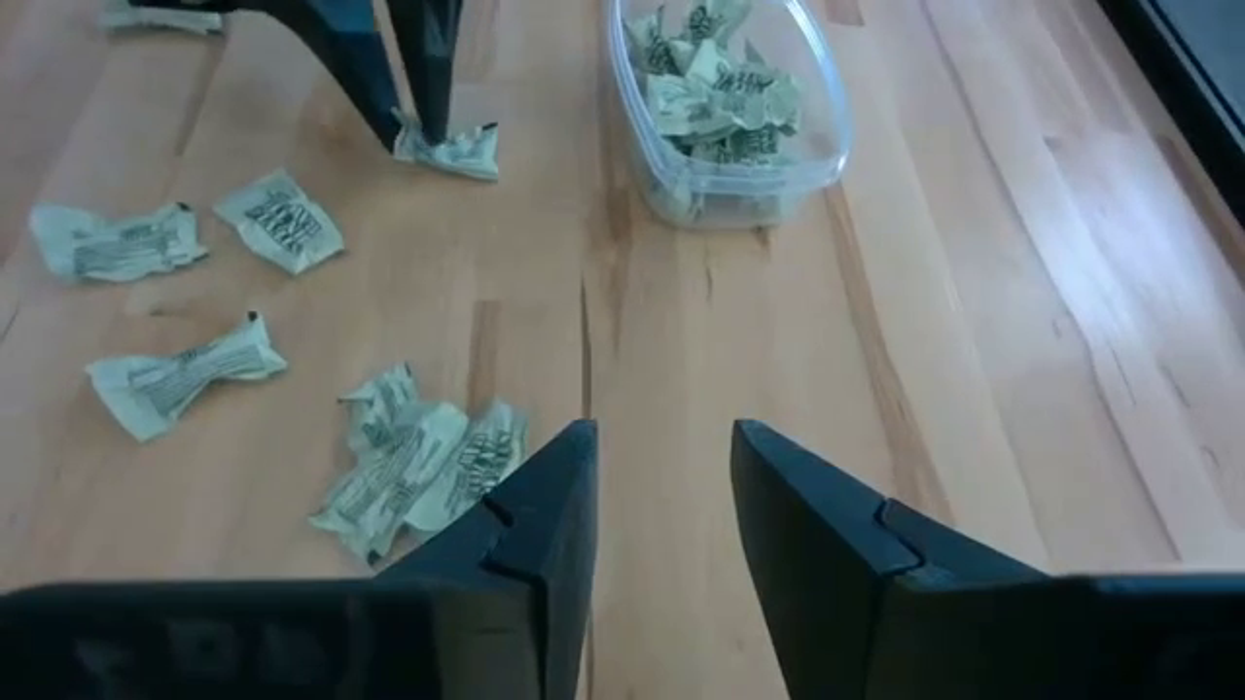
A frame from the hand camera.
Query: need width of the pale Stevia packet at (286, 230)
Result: 3.1 cm.
